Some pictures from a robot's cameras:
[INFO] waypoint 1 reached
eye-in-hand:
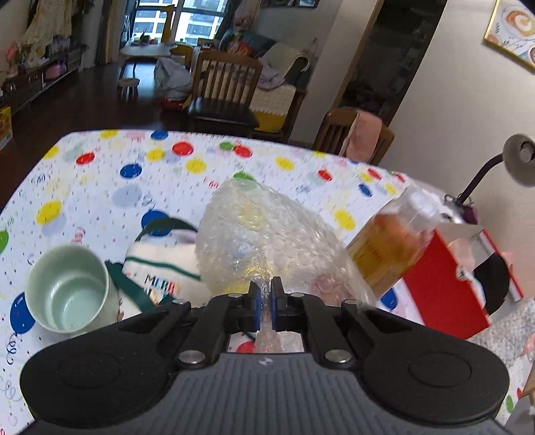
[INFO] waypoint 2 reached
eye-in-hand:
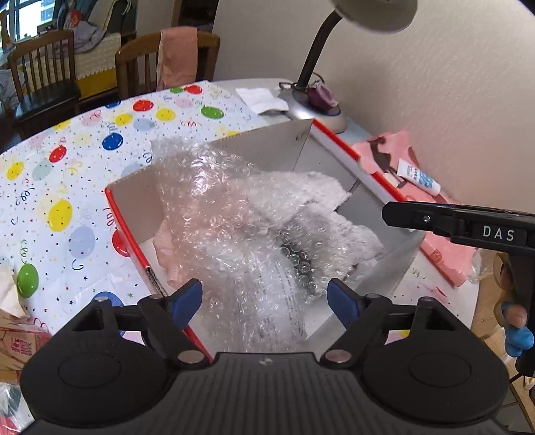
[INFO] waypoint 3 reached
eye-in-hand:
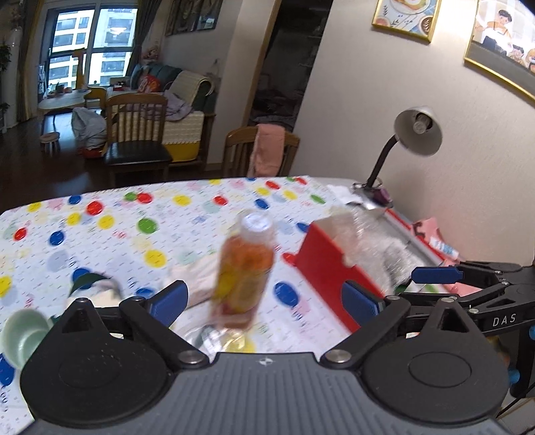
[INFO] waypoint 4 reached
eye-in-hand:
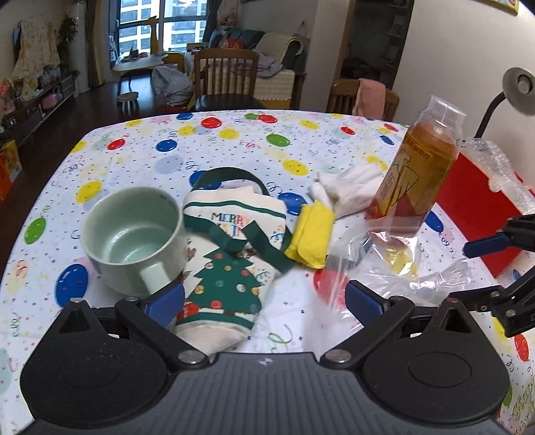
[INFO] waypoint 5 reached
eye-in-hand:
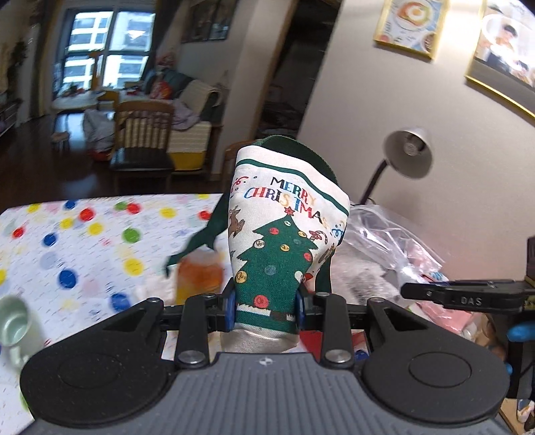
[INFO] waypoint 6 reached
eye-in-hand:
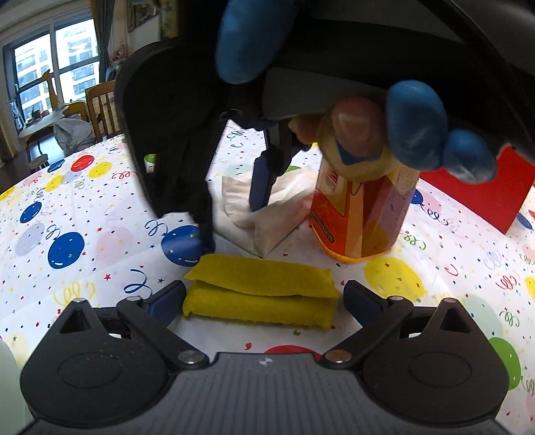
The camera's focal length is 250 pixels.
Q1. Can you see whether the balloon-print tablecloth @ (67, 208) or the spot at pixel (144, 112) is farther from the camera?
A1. balloon-print tablecloth @ (67, 208)

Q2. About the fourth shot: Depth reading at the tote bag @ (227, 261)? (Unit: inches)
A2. 7.8

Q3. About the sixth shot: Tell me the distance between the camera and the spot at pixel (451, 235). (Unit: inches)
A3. 7.6

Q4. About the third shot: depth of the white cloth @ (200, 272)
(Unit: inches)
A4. 14.4

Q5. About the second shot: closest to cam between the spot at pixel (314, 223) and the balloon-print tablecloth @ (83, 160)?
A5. spot at pixel (314, 223)

